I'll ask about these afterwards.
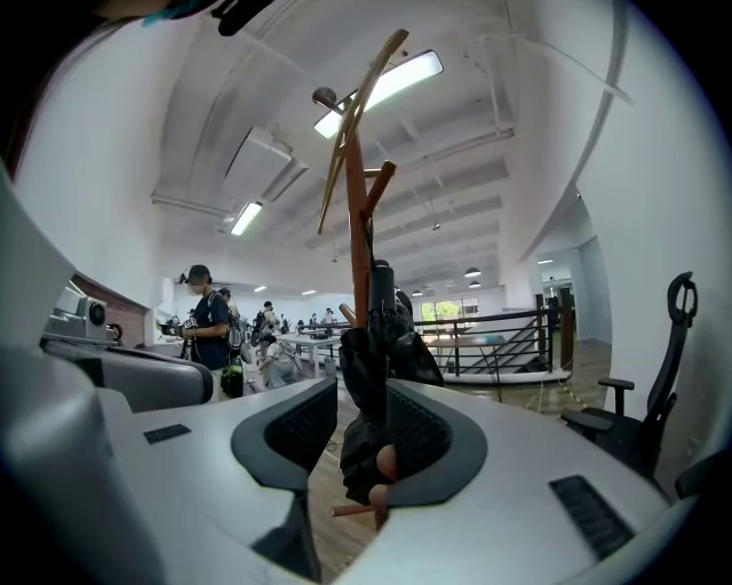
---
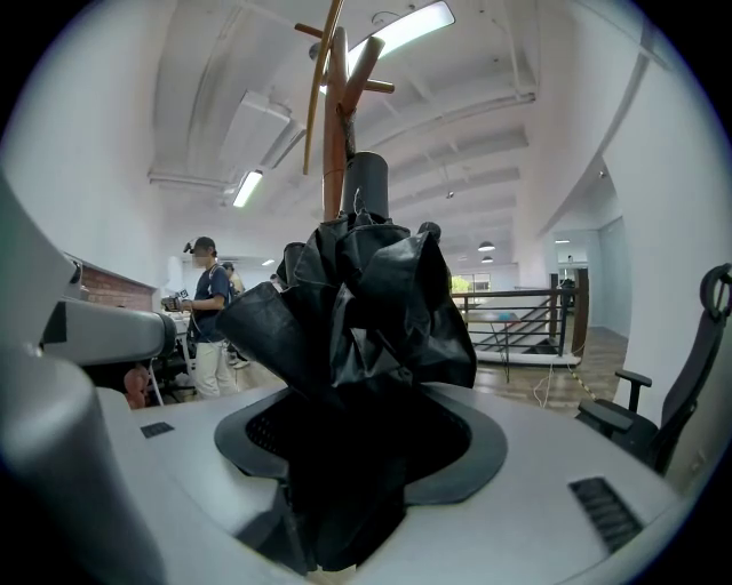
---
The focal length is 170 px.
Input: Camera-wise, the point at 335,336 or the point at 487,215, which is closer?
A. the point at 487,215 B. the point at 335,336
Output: B
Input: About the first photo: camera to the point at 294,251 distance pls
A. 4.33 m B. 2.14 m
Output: A
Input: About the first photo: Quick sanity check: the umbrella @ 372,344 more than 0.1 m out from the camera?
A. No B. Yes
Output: B
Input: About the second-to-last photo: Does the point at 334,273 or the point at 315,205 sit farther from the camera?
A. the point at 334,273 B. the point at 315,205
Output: A
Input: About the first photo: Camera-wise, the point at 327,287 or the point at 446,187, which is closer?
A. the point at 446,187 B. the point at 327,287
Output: A
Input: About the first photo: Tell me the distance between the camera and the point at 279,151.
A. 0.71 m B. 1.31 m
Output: B
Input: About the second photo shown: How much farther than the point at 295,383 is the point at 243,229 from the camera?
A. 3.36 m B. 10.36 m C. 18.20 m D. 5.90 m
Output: A
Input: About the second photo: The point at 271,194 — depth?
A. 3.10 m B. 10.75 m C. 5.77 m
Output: A
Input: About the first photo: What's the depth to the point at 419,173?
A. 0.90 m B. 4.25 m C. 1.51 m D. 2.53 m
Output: D
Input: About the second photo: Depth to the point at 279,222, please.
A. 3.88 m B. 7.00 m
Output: A
